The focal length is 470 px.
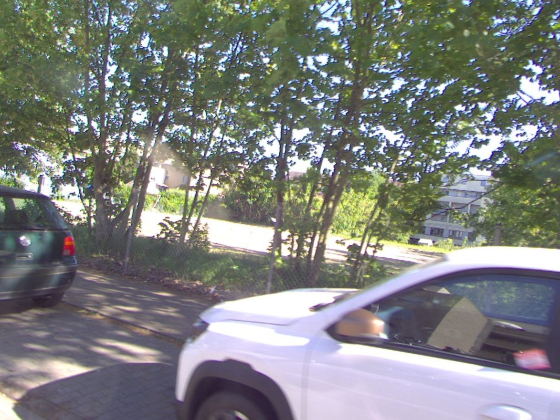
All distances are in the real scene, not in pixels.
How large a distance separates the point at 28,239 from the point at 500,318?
459cm

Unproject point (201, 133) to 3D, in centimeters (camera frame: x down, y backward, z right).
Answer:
(-188, -1211, -201)

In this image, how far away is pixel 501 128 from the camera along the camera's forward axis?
7.76 metres

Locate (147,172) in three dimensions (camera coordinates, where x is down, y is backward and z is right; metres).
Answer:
(-0.81, -10.49, -2.95)

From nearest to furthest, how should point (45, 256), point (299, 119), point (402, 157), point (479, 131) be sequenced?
1. point (45, 256)
2. point (299, 119)
3. point (479, 131)
4. point (402, 157)

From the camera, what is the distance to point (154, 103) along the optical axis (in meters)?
8.79

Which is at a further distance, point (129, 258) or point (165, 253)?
point (165, 253)

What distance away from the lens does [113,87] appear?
1036 cm

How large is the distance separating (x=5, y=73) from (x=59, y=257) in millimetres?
5659

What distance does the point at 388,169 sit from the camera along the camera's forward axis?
27.9 feet

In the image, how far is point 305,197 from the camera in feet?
25.7

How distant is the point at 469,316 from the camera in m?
3.09

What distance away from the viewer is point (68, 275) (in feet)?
17.8

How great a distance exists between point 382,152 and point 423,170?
3.22 ft

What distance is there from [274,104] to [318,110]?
611mm

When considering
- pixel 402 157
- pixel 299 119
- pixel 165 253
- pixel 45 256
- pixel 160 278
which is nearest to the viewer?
pixel 45 256

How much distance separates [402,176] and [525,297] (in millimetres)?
6290

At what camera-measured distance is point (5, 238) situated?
4.81 m

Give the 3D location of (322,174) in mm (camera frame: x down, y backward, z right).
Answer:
(-660, -9246, 815)

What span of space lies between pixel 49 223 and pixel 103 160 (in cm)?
479

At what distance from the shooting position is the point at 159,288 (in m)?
7.69

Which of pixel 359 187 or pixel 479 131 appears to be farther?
pixel 359 187

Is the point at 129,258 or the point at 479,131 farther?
the point at 129,258
